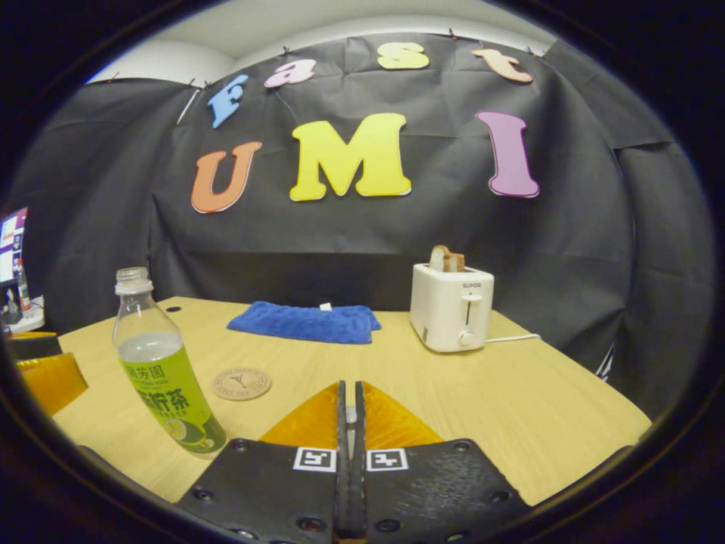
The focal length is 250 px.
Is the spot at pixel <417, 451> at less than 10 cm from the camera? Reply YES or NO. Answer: YES.
